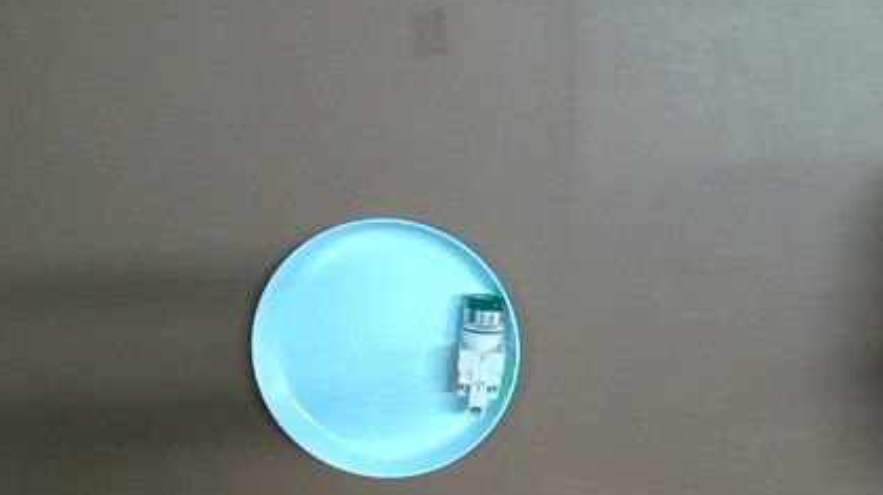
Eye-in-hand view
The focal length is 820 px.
1. For the blue plate, is its width over 100 mm? (Y/N)
Y
2. Checking: how far is the blue plate from my camera right now? [millimeters] A rough figure will do.
575
